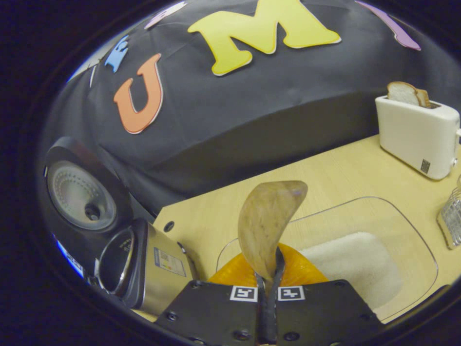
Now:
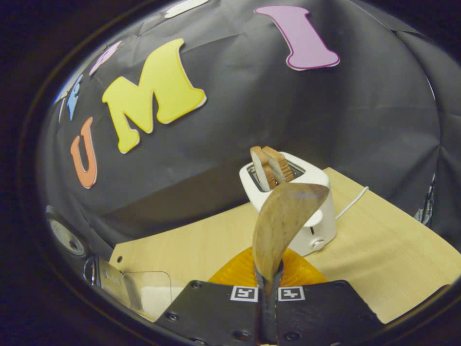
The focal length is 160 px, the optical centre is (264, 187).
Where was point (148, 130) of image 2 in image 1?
[269, 50]
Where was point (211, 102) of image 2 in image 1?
[342, 44]
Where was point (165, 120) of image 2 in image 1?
[294, 45]
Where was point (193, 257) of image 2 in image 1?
[322, 192]
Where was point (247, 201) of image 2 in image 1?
[358, 140]
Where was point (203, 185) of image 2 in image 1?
[327, 115]
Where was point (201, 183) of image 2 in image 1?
[325, 112]
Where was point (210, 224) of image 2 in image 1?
[326, 160]
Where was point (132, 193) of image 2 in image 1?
[221, 123]
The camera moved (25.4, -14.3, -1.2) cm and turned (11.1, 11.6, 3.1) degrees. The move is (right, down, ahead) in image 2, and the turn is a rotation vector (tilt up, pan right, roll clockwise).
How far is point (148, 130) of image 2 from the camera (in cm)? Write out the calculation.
In image 1: (269, 50)
Lens distortion: too large to triangulate
Depth ≈ 32.8 cm
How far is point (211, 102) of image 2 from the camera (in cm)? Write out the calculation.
In image 1: (342, 44)
Lens distortion: too large to triangulate
Depth ≈ 30.8 cm
